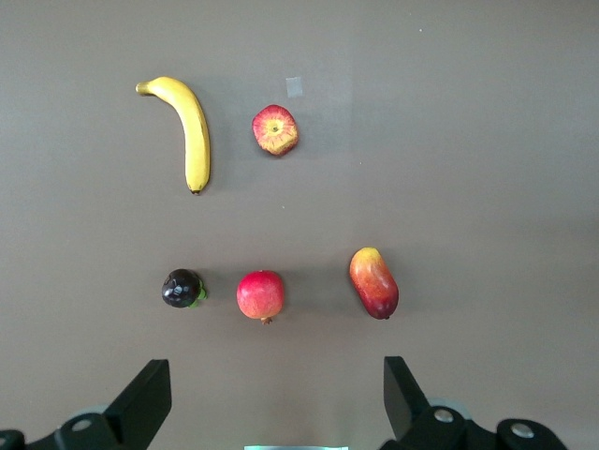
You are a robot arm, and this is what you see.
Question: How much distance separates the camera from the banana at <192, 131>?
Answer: 55.4 cm.

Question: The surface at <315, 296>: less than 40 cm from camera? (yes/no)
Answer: No.

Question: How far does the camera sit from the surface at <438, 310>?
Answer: 63.6 cm.

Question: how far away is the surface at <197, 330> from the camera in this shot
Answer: 64.3 cm.

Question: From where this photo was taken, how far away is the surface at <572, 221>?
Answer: 60.8 cm.

